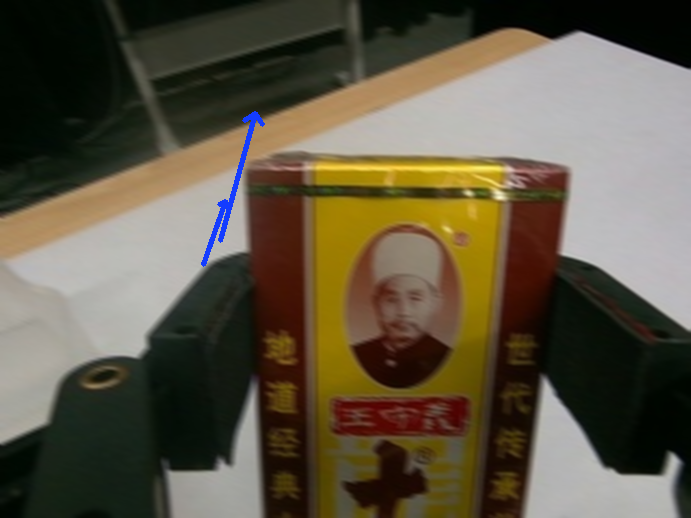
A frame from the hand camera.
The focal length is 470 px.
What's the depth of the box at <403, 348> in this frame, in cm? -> Approx. 8.7 centimetres
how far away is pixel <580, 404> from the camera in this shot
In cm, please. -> Approx. 7.9 centimetres
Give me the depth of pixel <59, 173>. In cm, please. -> Approx. 149.5 centimetres
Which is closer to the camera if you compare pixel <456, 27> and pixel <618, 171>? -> Pixel <618, 171>
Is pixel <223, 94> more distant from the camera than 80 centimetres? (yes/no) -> Yes
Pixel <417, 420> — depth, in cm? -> Approx. 9.0 centimetres
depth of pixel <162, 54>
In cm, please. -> Approx. 143.2 centimetres
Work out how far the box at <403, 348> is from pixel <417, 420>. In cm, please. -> Approx. 1.5 centimetres
